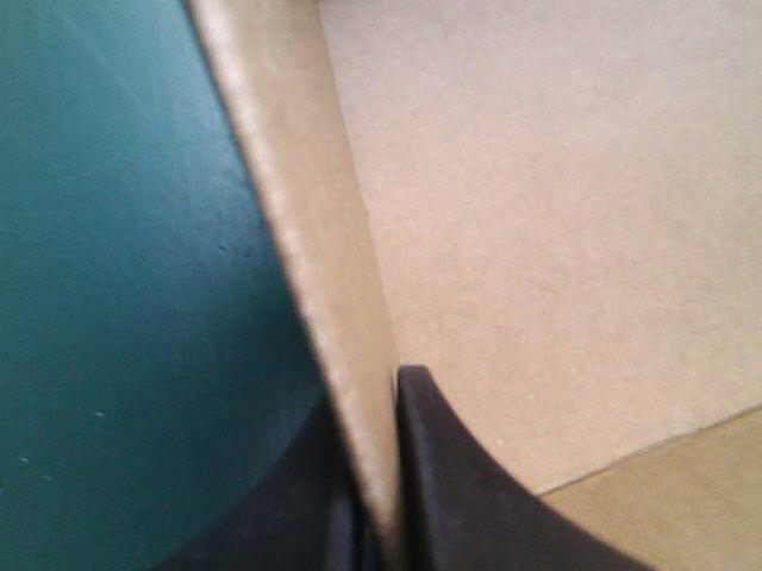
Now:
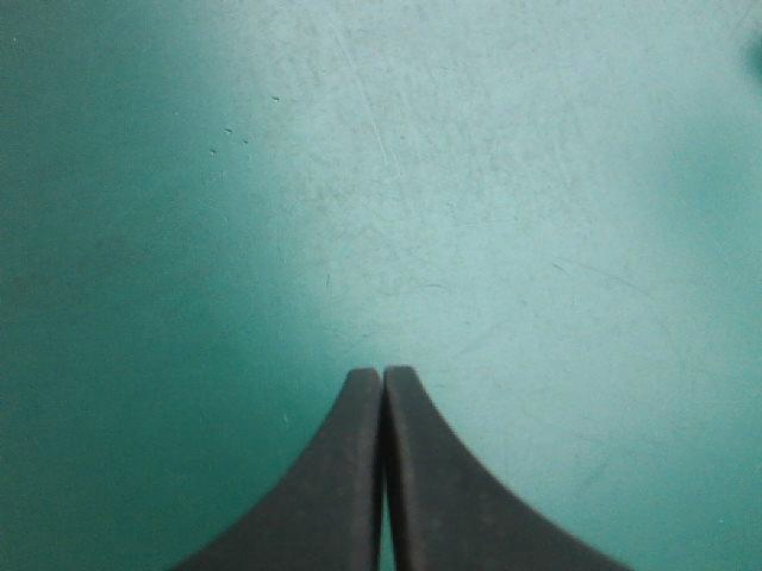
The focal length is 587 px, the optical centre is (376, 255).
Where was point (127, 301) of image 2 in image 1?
out of view
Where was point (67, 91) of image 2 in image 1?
out of view
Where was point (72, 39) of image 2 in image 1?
out of view
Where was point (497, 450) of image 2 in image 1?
out of view
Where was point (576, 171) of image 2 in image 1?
hidden
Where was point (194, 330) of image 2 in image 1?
out of view
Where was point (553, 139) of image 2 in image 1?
hidden
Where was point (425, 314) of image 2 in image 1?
out of view
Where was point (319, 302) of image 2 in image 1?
out of view
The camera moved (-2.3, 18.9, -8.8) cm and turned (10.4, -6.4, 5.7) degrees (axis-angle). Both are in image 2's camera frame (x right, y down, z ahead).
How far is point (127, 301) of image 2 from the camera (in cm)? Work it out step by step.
Same point in image 1: out of view, so can't triangulate
Depth by eye: about 28.1 cm
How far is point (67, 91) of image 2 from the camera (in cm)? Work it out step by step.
Same point in image 1: out of view, so can't triangulate
Depth by eye: about 30.0 cm
